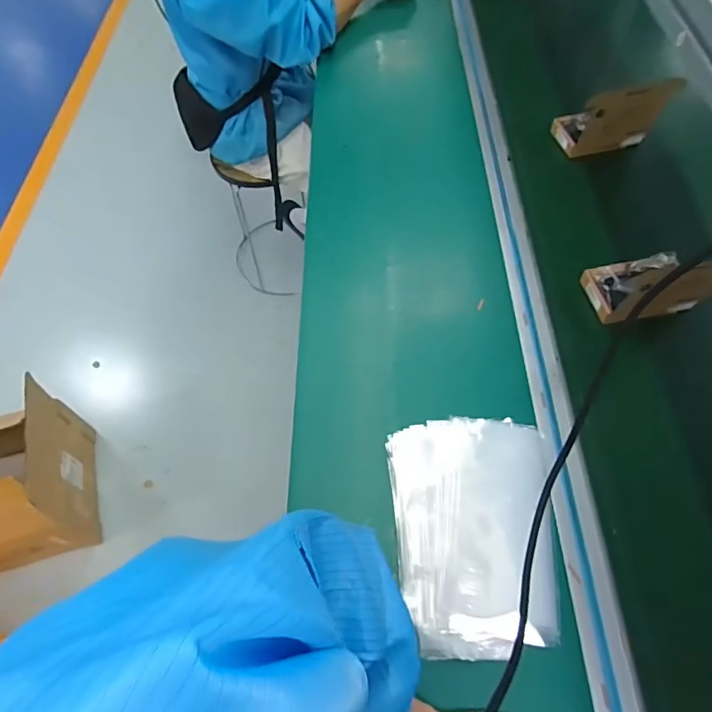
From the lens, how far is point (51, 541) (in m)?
1.153

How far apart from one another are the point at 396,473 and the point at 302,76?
114.8 centimetres

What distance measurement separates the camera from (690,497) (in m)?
0.574

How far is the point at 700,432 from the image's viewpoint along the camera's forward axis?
605 mm

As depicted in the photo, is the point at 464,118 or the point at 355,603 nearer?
the point at 355,603

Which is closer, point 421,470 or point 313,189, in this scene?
point 421,470

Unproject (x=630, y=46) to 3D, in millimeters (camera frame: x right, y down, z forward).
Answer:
(569, -641, 1040)

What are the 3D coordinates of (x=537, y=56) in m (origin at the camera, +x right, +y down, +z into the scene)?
(0.399, -0.657, 1.100)

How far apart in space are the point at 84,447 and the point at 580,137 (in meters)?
1.389

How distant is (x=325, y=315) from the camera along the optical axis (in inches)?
27.65

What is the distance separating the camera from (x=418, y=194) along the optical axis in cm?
85.8

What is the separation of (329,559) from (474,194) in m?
0.721

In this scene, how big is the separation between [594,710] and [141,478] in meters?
1.191

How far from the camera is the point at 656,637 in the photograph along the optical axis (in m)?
0.503

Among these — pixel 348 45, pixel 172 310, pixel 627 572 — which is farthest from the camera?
pixel 172 310

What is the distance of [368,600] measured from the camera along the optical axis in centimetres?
30.3

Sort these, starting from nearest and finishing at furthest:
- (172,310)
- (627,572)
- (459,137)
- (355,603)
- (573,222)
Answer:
(355,603) → (627,572) → (573,222) → (459,137) → (172,310)

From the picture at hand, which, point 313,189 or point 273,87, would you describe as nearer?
point 313,189

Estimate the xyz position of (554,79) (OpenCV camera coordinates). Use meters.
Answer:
(0.408, -0.568, 1.032)

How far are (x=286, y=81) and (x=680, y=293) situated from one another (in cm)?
106.1

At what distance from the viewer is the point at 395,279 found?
2.489 ft

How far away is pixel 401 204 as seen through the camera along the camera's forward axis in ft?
2.776

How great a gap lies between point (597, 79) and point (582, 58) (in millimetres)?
104
